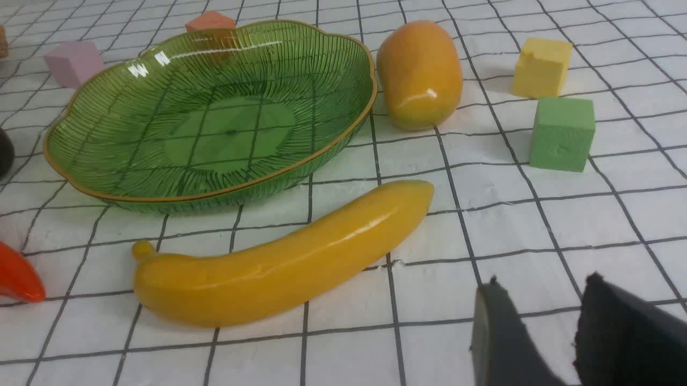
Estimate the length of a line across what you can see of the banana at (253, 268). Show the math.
Real size: about 15.3 cm
Endpoints: (138, 296), (414, 230)
Size in the image = sqrt((414 - 138)^2 + (296 - 230)^2) = 284 px
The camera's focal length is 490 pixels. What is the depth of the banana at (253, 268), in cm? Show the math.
Distance = focal length * real size / size in the image = 490 * 15.3 / 284 = 26.4 cm
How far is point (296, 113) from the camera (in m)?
0.412
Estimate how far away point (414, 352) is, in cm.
23.8
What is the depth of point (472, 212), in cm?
30.2
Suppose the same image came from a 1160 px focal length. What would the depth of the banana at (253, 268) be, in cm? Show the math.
Distance = focal length * real size / size in the image = 1160 * 15.3 / 284 = 62.5 cm
